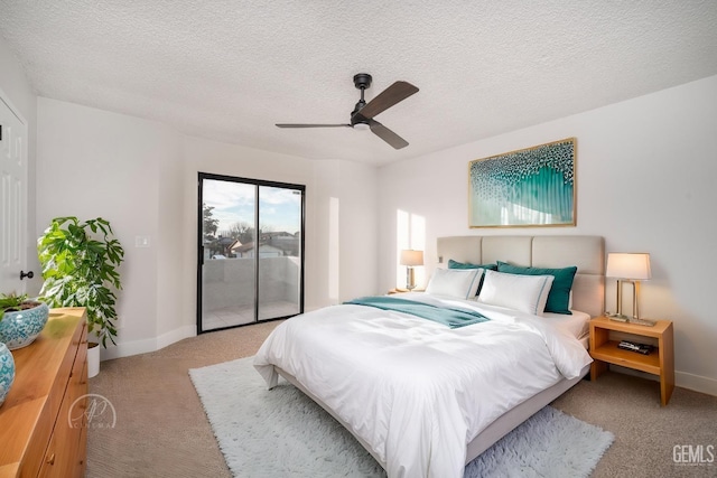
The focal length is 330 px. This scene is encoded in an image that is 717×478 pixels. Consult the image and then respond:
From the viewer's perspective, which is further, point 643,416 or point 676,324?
point 676,324

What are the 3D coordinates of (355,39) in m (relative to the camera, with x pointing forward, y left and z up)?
(2.11, 0.02, 1.29)

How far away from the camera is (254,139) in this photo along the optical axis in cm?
420

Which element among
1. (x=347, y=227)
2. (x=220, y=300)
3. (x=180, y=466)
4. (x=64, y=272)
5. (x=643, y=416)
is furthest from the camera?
(x=347, y=227)

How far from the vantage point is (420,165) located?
489 cm

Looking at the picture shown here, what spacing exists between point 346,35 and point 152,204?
9.33 feet

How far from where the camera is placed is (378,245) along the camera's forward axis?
5.66m

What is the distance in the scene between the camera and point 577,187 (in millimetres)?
3273

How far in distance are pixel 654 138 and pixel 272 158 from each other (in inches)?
170

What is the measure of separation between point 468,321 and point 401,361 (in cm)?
96

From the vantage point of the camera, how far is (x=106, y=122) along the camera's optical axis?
333 cm

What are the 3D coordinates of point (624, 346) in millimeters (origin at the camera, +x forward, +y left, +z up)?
(2781, -2275, -920)

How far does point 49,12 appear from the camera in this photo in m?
1.89

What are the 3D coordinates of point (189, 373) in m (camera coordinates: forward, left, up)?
(3.01, 1.56, -1.24)

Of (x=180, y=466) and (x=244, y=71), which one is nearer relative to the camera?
(x=180, y=466)

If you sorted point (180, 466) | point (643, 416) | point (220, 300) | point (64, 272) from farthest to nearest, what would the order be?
point (220, 300) > point (64, 272) > point (643, 416) > point (180, 466)

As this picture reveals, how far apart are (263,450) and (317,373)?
533mm

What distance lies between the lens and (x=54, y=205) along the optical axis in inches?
121

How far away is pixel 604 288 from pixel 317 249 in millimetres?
3684

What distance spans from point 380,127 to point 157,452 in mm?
2663

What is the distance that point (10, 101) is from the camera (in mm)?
2281

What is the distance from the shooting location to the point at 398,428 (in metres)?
1.51
